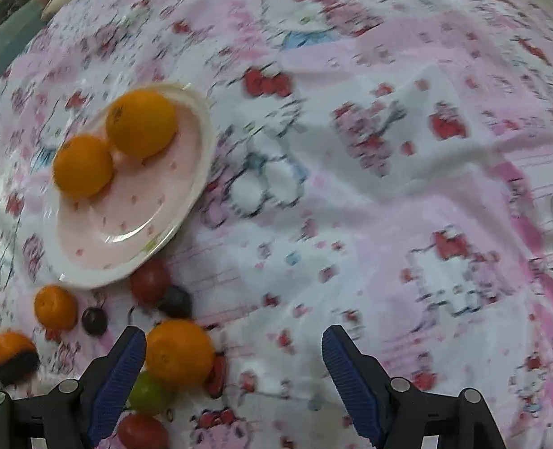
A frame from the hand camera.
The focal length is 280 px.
Is the spot at pixel (295,442) more in the foreground than the green fruit located at (150,392)? Return a boolean. True
Is the red fruit located at (143,435) more in the foreground than the spot at pixel (94,228)? Return a boolean. True
Is the spot at pixel (193,440) more in the foreground than the spot at pixel (106,337)? Return a boolean. True
Find the depth of the spot at pixel (437,161). Give it in centimetres. Roughly is fine. 16 cm
What depth would a depth sensor at the camera report for the spot at pixel (345,228)? Give it in centimetres. Roughly is fine. 16 cm
What is the depth value of the spot at pixel (221,394)? Give it in centimetres. Roughly is fine. 14 cm
